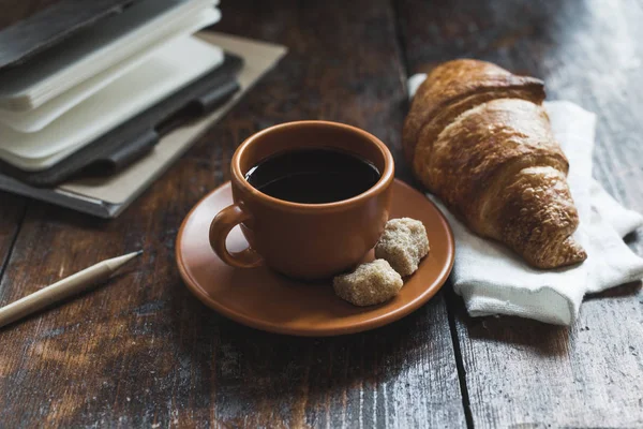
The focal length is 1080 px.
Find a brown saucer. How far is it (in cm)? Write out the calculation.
Pixel: (296, 296)
Edge pixels: (182, 277), (450, 270)
Span in pixels = √((450 - 182)² + (277 - 270)²) = 268 px
True span ≈ 13.7 cm
Depth = focal length · true span / span in pixels = 1080 · 13.7 / 268 = 55.2 cm
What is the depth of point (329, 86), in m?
0.804
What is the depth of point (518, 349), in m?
0.545
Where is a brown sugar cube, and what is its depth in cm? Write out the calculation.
Pixel: (369, 283)
Edge pixels: (334, 290), (401, 278)
Span in pixels = √((401 - 334)² + (290 - 278)²) = 68 px
True span ≈ 3.4 cm
Depth = focal length · true span / span in pixels = 1080 · 3.4 / 68 = 54.0 cm
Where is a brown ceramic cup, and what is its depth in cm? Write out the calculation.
Pixel: (298, 222)
Edge pixels: (214, 250), (392, 164)
Span in pixels = √((392 - 214)² + (250 - 164)²) = 198 px
True span ≈ 10.0 cm
Depth = focal length · true span / span in pixels = 1080 · 10.0 / 198 = 54.5 cm
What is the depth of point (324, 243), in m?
0.539
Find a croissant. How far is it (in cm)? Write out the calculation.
Pixel: (494, 160)
Edge pixels: (434, 70), (565, 265)
Span in pixels = √((565 - 434)² + (265 - 70)²) = 235 px
True span ≈ 13.3 cm
Depth = focal length · true span / span in pixels = 1080 · 13.3 / 235 = 61.1 cm
